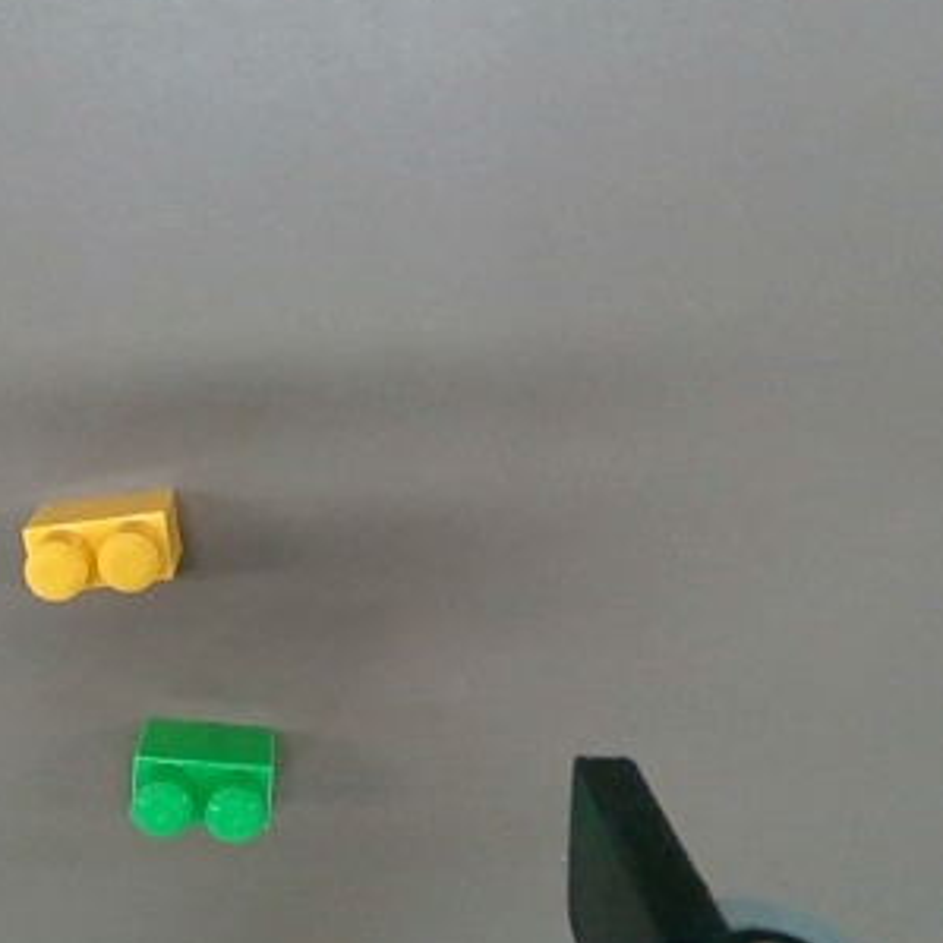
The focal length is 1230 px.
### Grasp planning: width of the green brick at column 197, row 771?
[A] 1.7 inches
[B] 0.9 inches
[A]

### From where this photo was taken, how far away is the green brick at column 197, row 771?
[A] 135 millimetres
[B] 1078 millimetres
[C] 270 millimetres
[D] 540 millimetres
[D]

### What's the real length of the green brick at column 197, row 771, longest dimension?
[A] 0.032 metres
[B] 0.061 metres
[B]

